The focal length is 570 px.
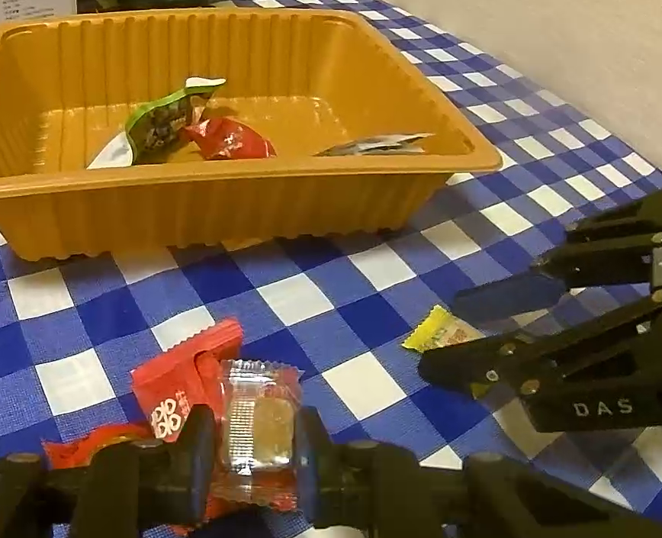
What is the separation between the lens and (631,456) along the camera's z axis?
23.7 cm

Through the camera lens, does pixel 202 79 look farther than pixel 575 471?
Yes

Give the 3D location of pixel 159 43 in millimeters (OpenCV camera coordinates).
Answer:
(-117, -159, 365)

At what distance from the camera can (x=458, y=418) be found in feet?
0.785

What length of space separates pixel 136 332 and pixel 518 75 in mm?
487

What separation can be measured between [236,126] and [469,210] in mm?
156

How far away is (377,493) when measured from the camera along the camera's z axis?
3.38 inches

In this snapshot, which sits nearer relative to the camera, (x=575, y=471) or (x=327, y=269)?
(x=575, y=471)

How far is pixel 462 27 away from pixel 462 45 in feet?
0.115

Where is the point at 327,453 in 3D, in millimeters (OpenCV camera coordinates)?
(0, 36, 107)

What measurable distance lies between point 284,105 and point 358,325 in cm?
21.4

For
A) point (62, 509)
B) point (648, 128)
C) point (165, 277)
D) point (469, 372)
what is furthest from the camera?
point (648, 128)

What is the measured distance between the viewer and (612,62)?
48.7 centimetres

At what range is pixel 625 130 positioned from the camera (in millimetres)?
503

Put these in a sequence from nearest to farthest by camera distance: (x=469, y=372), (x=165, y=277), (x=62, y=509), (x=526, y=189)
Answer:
(x=62, y=509), (x=469, y=372), (x=165, y=277), (x=526, y=189)

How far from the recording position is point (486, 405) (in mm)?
247

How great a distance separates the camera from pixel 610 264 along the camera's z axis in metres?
0.226

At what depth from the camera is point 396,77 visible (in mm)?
353

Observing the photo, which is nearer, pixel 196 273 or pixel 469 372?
pixel 469 372

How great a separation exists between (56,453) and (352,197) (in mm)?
182

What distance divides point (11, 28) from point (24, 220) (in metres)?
0.185

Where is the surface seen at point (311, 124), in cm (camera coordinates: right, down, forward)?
(-1.3, -10.3, 40.0)

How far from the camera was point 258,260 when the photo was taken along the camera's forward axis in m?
0.287
